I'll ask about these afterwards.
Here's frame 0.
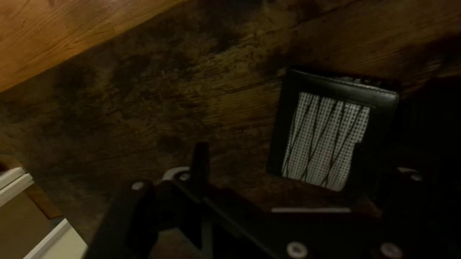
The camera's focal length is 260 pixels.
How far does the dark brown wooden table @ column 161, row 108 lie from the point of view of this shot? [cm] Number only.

29.4

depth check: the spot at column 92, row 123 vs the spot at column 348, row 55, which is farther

spot at column 92, row 123

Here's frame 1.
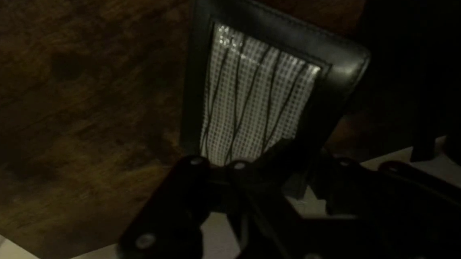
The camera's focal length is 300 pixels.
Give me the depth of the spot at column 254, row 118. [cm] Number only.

15.9

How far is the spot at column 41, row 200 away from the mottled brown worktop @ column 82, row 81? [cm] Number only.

19.5

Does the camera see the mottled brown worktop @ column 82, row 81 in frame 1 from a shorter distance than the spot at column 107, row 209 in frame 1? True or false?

true

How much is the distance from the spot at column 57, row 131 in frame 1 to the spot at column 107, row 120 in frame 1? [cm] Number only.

5.7

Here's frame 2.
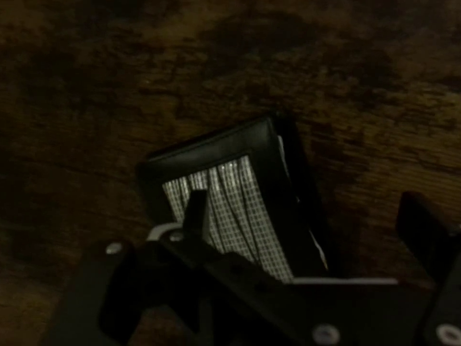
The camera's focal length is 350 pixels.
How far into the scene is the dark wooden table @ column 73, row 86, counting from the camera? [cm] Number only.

22.0

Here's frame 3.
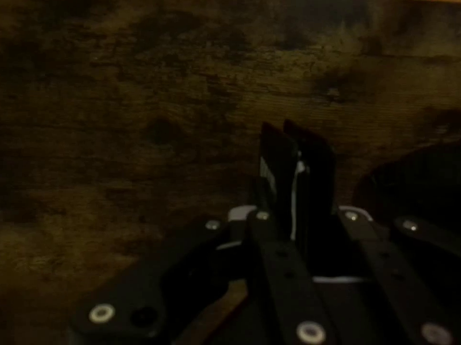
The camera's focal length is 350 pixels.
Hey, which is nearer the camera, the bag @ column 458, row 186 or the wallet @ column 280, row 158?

wallet

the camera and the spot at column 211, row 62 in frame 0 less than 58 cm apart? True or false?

true

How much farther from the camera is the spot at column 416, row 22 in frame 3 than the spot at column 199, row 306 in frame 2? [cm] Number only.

22.5

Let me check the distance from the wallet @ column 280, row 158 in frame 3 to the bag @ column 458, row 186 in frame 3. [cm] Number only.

18.8

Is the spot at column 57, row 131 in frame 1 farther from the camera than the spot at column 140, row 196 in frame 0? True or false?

true

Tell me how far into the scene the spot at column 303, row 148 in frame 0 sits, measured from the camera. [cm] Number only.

24.0

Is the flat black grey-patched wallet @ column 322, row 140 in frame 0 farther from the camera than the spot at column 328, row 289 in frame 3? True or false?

true

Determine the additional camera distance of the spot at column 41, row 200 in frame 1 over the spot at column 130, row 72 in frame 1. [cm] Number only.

11.3

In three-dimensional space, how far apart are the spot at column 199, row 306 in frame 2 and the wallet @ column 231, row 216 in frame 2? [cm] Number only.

9.4

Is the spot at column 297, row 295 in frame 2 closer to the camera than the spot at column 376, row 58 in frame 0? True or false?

true

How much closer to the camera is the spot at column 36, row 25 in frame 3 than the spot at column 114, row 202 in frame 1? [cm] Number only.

6.4

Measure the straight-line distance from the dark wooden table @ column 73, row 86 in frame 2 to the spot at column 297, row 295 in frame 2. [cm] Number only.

19.7

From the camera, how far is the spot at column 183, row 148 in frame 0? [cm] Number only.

31.4

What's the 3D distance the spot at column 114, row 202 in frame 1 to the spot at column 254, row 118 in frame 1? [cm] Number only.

27.5

